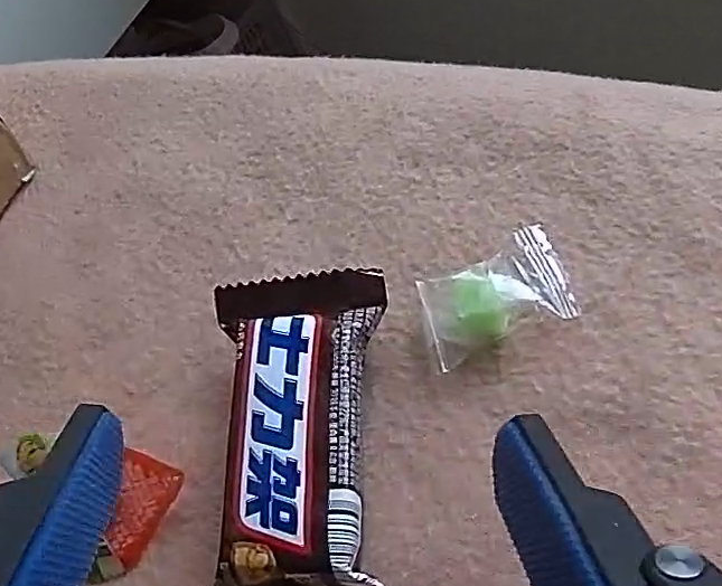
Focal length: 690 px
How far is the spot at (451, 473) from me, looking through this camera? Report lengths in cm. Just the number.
14.8
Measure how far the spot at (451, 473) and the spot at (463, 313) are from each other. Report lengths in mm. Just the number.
36
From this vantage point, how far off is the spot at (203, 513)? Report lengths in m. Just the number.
0.159
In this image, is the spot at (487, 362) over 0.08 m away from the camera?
Yes.
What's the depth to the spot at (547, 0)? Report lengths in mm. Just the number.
633
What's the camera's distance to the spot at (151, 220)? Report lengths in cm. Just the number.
21.6
